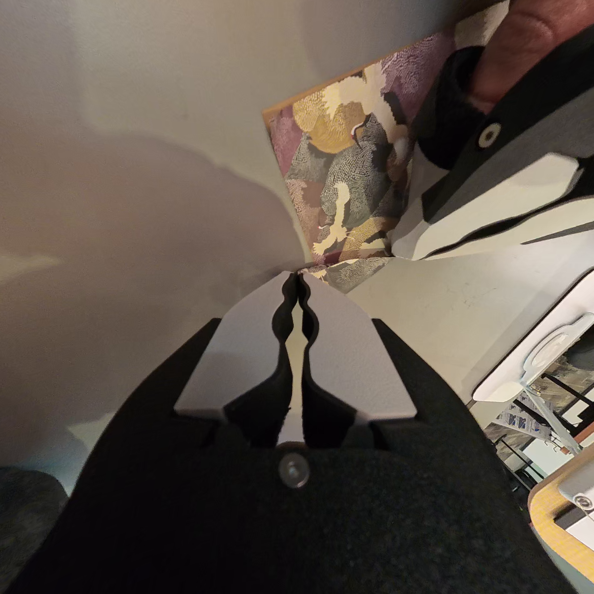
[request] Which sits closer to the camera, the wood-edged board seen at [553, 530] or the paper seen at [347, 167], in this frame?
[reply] the paper
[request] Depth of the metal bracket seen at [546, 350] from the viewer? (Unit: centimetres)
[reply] 35.0 cm
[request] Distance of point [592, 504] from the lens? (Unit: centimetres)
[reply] 24.0 cm
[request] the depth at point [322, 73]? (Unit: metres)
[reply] 0.100 m
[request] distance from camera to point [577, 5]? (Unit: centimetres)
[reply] 6.7 cm
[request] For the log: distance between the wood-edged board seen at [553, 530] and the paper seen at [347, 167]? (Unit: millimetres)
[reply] 434 mm
